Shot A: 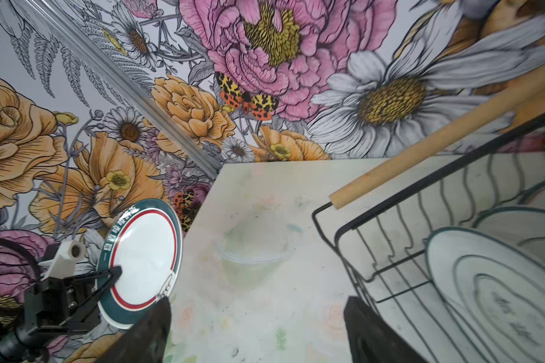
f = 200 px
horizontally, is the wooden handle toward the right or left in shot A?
Right.
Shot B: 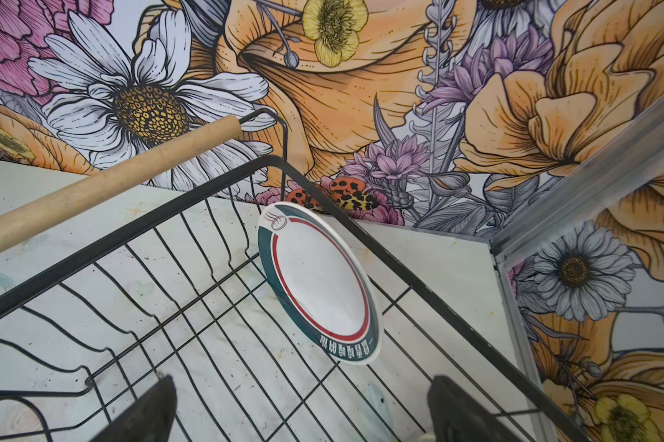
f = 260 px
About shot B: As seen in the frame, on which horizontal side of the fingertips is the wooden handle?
Left.
